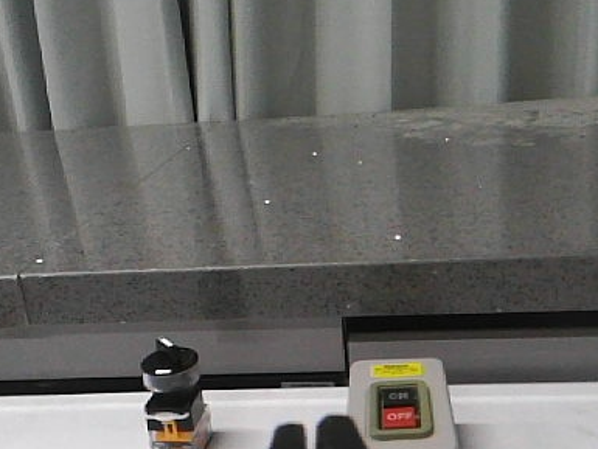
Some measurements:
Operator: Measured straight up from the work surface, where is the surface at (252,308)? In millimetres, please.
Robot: About 65 millimeters.
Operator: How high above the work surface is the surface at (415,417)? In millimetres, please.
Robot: About 52 millimeters.
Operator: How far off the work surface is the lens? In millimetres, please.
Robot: About 274 millimeters.
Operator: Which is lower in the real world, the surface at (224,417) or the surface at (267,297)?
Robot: The surface at (224,417).
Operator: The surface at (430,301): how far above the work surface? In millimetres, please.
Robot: About 67 millimeters.
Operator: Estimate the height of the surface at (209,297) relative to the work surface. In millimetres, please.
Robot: About 75 millimeters.
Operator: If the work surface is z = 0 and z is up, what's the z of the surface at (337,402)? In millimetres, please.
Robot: About 0 millimeters.
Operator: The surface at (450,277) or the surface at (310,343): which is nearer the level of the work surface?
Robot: The surface at (310,343).
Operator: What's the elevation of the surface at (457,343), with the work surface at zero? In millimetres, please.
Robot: About 28 millimeters.
